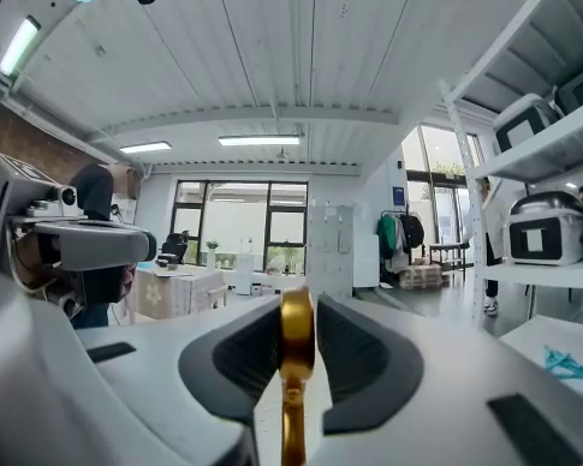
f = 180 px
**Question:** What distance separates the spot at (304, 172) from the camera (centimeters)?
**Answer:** 354.9 centimeters.

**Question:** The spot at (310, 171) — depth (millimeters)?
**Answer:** 3507 millimeters.

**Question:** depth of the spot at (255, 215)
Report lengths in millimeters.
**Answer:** 3921 millimeters.

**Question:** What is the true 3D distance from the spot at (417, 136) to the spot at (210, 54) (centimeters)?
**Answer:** 459.1 centimeters.

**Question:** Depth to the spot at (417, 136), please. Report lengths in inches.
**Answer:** 135.5 inches.

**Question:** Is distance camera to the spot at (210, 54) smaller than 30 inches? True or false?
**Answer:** False.

